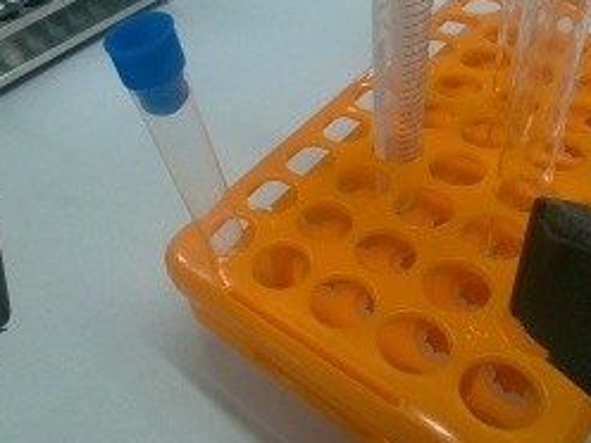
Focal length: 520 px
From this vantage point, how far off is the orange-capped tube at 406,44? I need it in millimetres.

Approximately 153 mm

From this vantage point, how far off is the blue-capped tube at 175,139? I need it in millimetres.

Approximately 128 mm

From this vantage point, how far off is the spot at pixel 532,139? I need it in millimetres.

Approximately 159 mm

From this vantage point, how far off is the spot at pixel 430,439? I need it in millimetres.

Approximately 125 mm

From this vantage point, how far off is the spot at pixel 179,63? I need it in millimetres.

Approximately 114 mm

